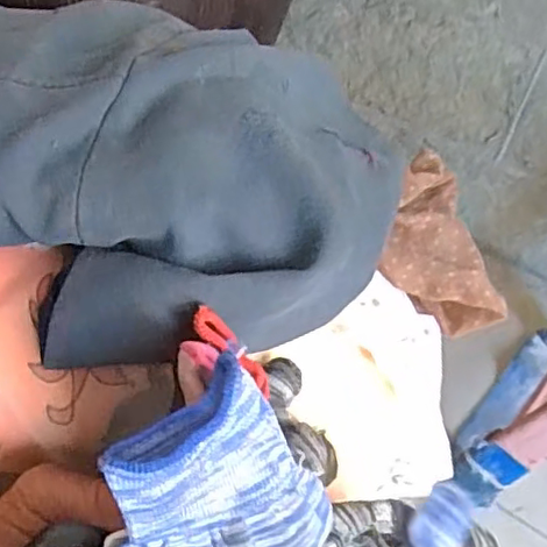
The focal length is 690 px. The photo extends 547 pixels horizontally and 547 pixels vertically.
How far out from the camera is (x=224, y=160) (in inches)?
12.62

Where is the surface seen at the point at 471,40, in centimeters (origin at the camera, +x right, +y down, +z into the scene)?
(38.3, -47.5, 150.4)

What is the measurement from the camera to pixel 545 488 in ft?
3.793

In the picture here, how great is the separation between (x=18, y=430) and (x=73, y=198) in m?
0.118

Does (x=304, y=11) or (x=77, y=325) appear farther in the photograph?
(x=304, y=11)

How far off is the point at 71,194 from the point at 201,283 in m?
0.071

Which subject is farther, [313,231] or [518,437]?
[518,437]

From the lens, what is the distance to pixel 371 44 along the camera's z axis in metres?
1.627

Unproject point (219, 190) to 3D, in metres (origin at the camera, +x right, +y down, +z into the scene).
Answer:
(-0.026, -0.038, 0.317)

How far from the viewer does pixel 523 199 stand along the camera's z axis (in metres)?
1.573

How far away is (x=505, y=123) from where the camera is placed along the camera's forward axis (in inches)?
60.75

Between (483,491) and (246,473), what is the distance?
90.6cm

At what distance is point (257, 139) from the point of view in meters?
0.326

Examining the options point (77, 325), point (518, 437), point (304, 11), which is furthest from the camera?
point (304, 11)

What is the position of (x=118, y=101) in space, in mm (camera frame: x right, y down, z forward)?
(-75, -83, 323)

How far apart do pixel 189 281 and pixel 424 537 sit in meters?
0.140

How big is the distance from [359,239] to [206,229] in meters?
0.077

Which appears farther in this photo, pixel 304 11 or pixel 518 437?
pixel 304 11

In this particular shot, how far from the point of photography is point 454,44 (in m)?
1.531

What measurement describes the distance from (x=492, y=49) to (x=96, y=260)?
135.4 centimetres

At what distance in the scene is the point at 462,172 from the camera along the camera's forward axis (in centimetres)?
162.5

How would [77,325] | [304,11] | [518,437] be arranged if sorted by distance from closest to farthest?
[77,325] < [518,437] < [304,11]
